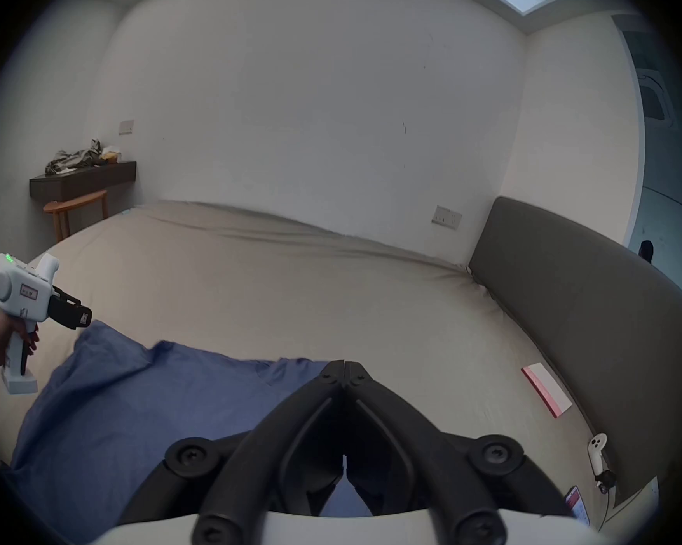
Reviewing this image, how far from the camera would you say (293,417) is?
2.60 inches

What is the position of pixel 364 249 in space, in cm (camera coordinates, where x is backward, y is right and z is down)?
(-105.4, 11.2, -11.3)

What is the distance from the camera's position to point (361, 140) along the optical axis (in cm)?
97.4

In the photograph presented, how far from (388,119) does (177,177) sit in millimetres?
1241

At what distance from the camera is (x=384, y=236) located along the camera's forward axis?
120.4cm

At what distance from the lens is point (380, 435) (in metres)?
0.063

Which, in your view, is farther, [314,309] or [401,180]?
[401,180]

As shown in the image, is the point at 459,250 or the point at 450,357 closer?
the point at 450,357

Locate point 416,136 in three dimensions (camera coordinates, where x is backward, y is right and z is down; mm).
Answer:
(-955, 386, -696)

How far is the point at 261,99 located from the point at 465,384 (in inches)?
55.56

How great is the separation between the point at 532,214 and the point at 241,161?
1477 mm

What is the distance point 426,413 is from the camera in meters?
0.343

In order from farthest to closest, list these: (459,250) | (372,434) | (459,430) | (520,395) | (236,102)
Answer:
(459,250)
(236,102)
(520,395)
(459,430)
(372,434)

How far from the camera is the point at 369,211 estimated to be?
1141 mm

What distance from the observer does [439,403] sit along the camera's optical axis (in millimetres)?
370

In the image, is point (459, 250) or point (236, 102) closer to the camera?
point (236, 102)

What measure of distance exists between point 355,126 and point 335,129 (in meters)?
0.099

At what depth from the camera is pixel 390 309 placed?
2.107 feet

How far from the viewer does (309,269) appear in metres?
0.740

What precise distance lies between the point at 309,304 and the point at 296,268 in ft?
0.613

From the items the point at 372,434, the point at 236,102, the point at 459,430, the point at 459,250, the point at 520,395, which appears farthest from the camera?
the point at 459,250

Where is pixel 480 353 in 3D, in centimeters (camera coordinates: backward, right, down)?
(-53.7, 40.9, 23.9)

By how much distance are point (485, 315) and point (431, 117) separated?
99.8cm
